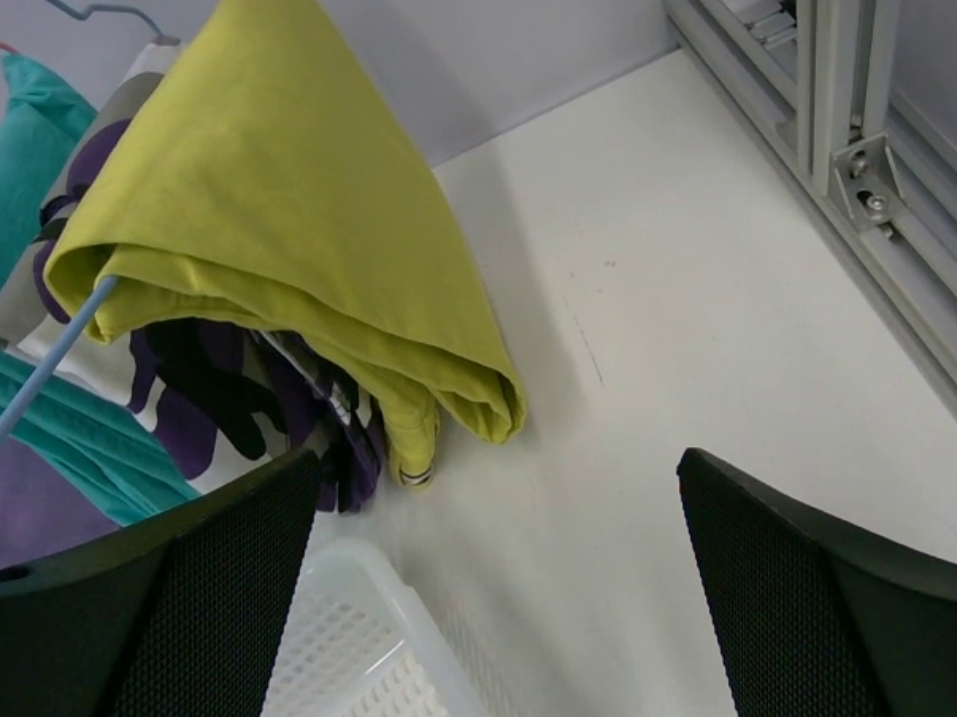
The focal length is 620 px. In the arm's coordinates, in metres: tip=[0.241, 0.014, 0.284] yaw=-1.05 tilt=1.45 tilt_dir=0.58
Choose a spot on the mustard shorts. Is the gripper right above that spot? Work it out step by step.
Mustard shorts: at (294, 238)
Spot straight below the gripper: (694, 634)
Offset right in the picture ≈ -0.100 m
Offset up in the picture ≈ 0.122 m
Picture right, in the arm's axes = (cos(yaw), sin(yaw)) = (cos(-1.05), sin(-1.05)) = (0.498, -0.867)
Picture up, in the arm's axes = (-sin(yaw), cos(yaw)) = (0.867, 0.498)
Move = offset right × picture right + offset up × picture up = -0.100 × (0.498, -0.867) + 0.122 × (0.867, 0.498) = (0.056, 0.147) m
New position = tip + move = (0.241, 0.014) + (0.056, 0.147) = (0.297, 0.161) m
Distance to move = √(0.056² + 0.147²) = 0.157 m
Lined up (within 0.02 m)? 0.157 ≥ 0.02, so no
